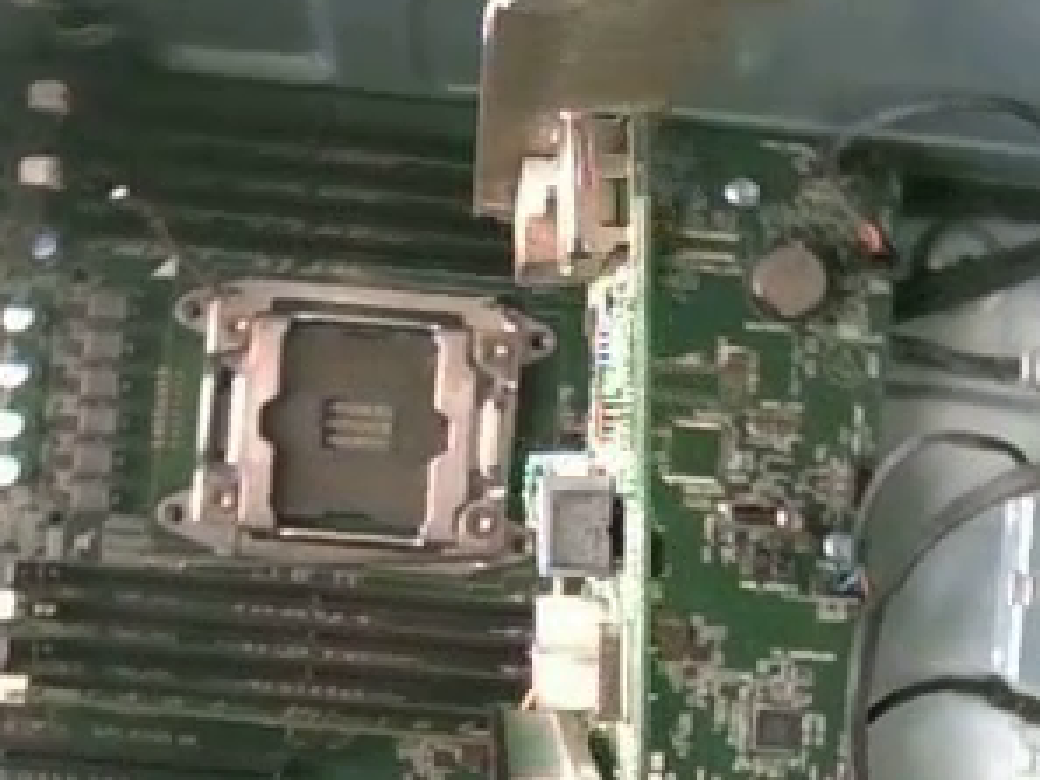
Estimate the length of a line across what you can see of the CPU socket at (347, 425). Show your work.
Actual size ≈ 8.5 cm
Edges: (200, 410), (514, 442)
Apparent size = √((514 − 200)² + (442 − 410)²) = 316 px
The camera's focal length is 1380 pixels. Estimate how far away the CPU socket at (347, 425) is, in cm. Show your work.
Distance from the camera = focal length × actual size / apparent size = 1380 × 8.5 / 316 = 37.1 cm
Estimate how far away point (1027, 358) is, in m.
0.394
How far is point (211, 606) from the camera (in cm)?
37.1
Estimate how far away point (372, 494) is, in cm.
37.3
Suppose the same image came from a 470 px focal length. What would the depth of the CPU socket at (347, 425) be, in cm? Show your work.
Distance from the camera = focal length × actual size / apparent size = 470 × 8.5 / 316 = 12.6 cm
